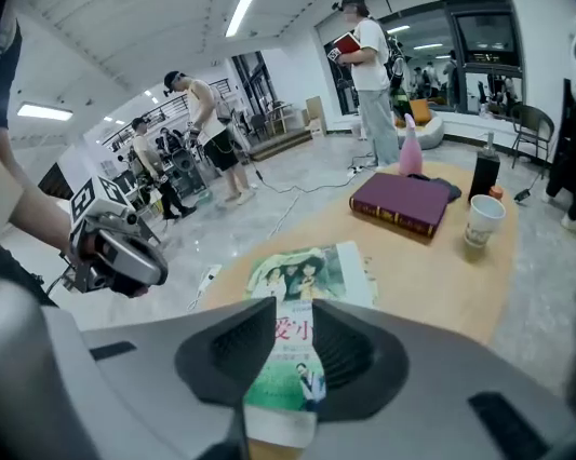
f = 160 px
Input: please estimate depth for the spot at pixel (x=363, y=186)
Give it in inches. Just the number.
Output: 17
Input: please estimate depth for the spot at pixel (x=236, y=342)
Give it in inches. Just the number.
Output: 3
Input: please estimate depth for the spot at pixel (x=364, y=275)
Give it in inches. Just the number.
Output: 8
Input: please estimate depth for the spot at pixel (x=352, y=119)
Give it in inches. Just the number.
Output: 111
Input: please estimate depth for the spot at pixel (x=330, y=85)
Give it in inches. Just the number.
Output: 111
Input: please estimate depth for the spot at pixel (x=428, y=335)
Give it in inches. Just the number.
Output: 2
